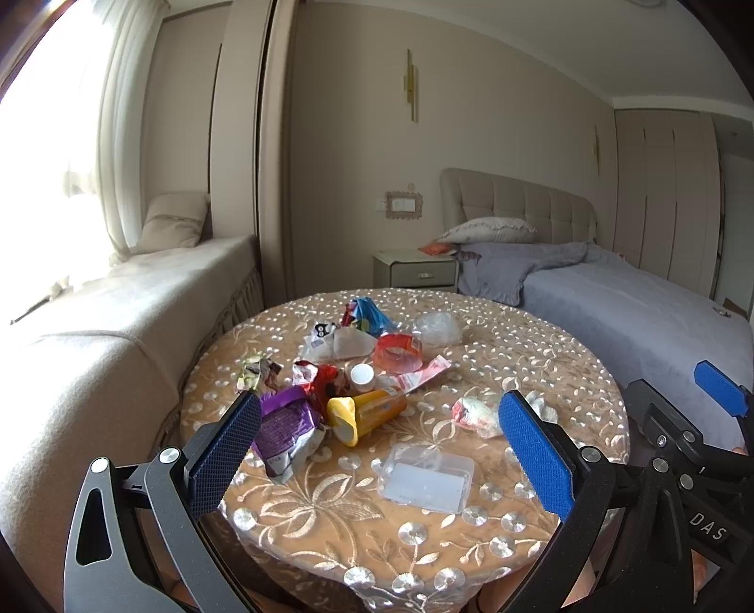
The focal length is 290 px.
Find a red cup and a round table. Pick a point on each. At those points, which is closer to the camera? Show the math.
Red cup: at (397, 352), depth ≈ 42.6 cm
Round table: at (541, 359), depth ≈ 47.3 cm
Comparison: 42.6 < 47.3
Answer: red cup
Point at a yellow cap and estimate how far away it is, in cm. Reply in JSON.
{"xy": [370, 410], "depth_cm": 29.9}
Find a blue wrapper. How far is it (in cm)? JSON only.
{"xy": [367, 313], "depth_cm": 50.9}
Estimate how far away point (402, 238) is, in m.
2.020
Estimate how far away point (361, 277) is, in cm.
203.8
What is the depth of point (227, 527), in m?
0.182
